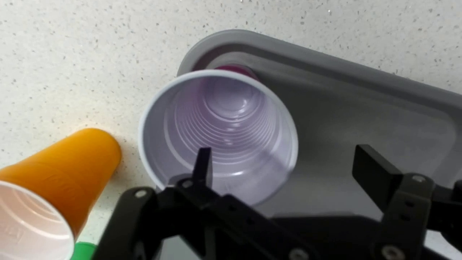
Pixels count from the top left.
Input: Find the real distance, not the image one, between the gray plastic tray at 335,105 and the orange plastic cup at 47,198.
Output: Just about 0.253 m.
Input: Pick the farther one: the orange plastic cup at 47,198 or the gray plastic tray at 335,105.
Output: The gray plastic tray is the more distant one.
